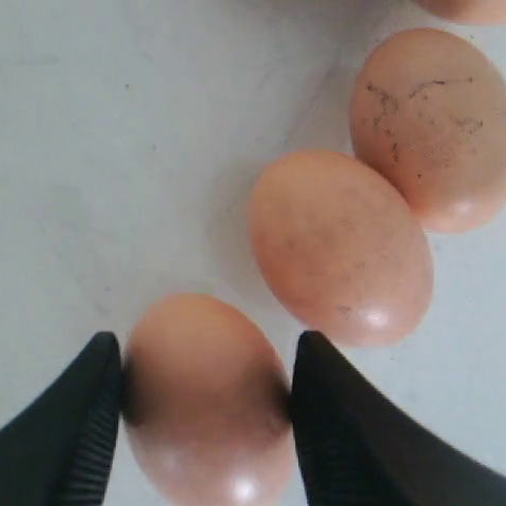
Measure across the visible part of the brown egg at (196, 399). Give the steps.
Physical size ≈ 3.2 cm
Opposite edges: (127, 399), (286, 399)
Size in pixels = 286 − 127 = 159 px
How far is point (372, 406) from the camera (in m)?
0.08
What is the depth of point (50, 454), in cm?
6.8
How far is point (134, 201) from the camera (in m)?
0.15
